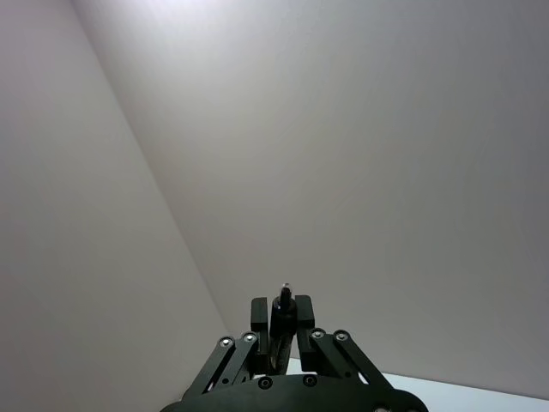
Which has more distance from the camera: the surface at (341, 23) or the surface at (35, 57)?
the surface at (35, 57)
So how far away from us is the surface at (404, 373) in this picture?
0.608m
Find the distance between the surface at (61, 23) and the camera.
0.689m
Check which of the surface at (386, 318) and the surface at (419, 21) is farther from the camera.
the surface at (386, 318)
